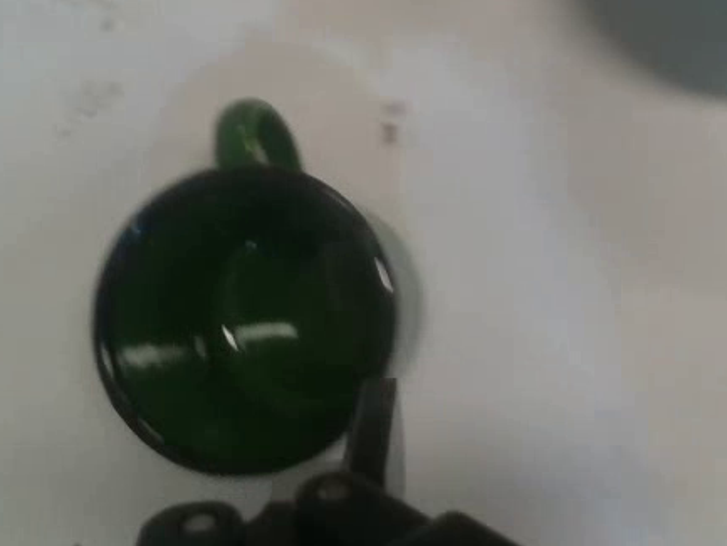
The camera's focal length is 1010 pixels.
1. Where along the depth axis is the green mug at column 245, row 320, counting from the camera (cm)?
About 36.8 centimetres
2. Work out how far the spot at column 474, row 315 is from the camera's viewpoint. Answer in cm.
About 35.3 centimetres
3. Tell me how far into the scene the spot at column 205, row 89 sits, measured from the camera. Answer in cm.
About 37.3 centimetres
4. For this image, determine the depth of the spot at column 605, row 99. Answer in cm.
About 34.0 centimetres
